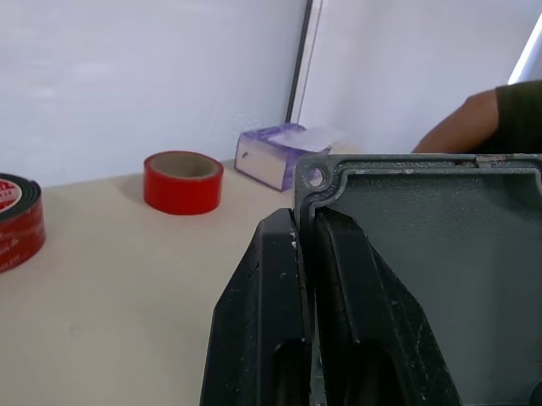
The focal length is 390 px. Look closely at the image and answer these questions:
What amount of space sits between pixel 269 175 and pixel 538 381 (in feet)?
1.528

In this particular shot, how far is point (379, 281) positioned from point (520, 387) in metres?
0.075

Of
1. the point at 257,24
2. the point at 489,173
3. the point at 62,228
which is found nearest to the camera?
the point at 489,173

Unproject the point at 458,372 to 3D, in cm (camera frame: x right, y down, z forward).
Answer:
(5.1, 4.6, 10.8)

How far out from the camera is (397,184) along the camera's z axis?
10.2 centimetres

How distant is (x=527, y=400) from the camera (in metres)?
0.109

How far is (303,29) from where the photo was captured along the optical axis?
899 mm

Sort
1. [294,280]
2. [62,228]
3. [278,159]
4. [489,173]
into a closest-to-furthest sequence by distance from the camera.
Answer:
[294,280]
[489,173]
[62,228]
[278,159]

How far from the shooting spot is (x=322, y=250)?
0.077 metres

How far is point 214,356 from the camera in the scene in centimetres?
5.9

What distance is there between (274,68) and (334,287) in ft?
2.913

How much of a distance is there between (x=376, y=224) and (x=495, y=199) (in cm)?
3.3

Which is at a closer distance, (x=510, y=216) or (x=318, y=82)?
(x=510, y=216)

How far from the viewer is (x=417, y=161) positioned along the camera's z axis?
0.315ft

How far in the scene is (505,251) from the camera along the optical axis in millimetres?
106

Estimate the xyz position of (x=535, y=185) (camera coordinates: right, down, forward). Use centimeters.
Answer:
(6.6, -0.4, 9.7)

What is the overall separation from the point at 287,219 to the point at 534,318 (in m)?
0.077

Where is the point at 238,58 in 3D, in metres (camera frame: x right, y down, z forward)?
(-0.068, -0.306, 0.813)

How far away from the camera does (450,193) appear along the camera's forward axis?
0.104m

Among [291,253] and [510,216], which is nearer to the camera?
[291,253]

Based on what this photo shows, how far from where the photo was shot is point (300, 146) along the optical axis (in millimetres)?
552

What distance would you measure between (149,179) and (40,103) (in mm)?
283
